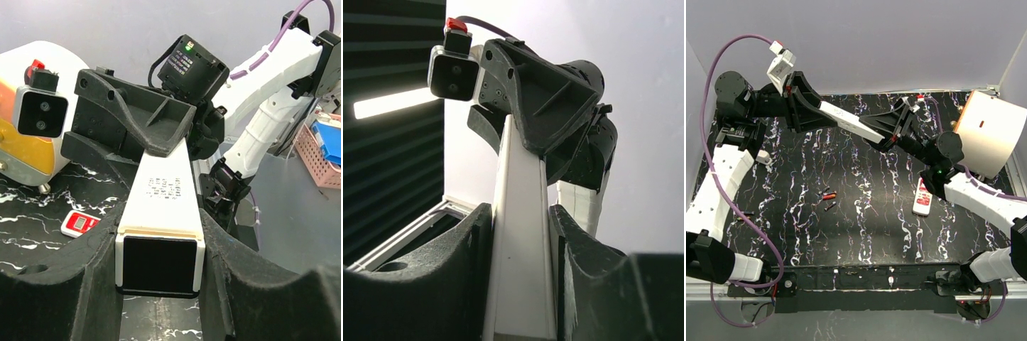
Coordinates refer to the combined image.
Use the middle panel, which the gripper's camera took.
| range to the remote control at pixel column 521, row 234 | 131 mm |
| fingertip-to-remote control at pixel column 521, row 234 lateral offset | 2 mm to the right |
